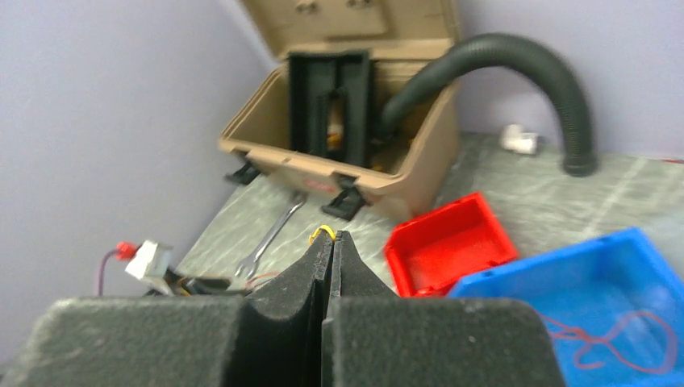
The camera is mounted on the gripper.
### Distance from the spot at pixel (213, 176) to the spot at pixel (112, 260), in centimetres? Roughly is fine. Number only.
29

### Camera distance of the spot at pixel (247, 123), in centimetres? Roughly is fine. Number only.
77

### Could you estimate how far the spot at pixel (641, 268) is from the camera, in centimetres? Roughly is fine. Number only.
39

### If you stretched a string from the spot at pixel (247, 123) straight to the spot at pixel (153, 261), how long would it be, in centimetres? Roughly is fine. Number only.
41

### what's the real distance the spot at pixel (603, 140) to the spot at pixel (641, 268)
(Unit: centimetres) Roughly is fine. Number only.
26

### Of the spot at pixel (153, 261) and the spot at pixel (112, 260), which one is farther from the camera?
spot at pixel (112, 260)

